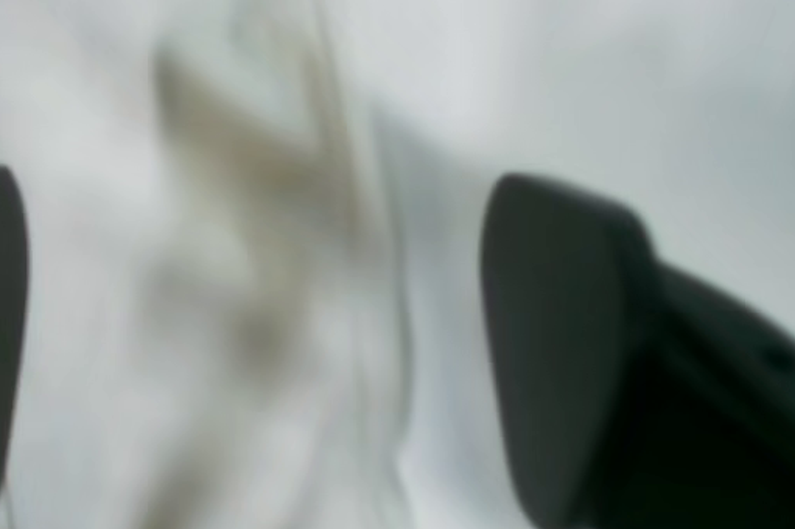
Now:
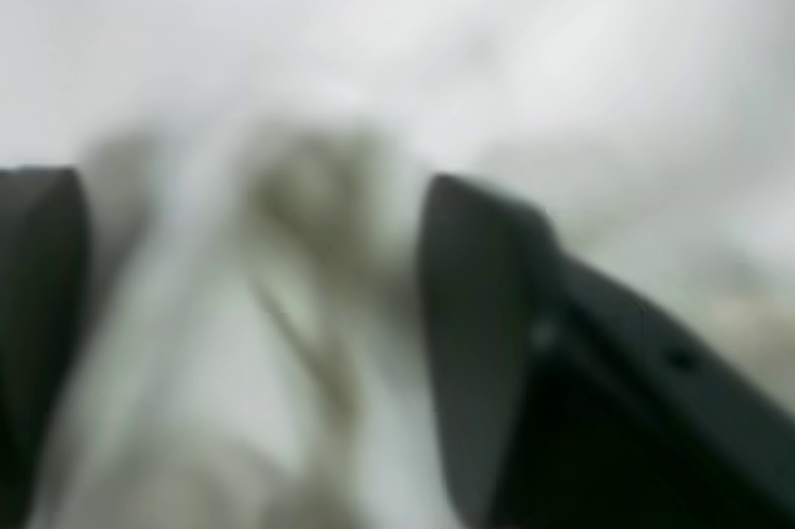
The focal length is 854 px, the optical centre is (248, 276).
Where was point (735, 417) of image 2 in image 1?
on the gripper
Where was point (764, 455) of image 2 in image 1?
on the gripper
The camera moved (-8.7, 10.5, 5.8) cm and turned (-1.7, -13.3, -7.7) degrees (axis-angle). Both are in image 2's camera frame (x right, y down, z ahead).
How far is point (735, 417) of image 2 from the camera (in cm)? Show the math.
Same point in image 1: it moves with the camera, so can't triangulate
Depth by eye ≈ 6.9 cm
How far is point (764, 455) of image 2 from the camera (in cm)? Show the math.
Same point in image 1: it moves with the camera, so can't triangulate
Depth by eye ≈ 6.5 cm
